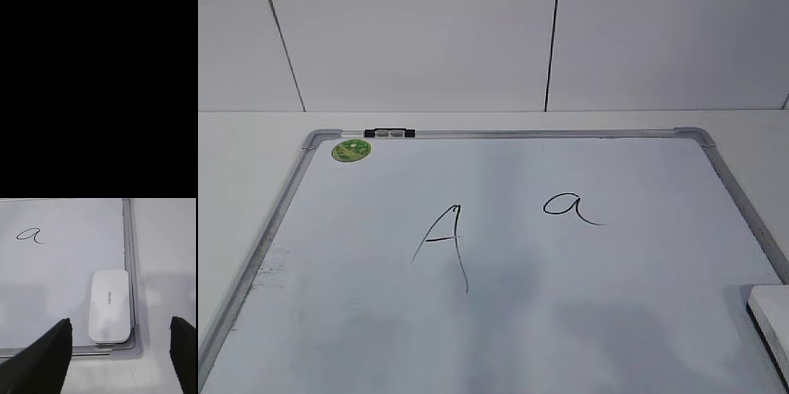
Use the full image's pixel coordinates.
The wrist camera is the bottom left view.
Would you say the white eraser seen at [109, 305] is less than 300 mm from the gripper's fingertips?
Yes
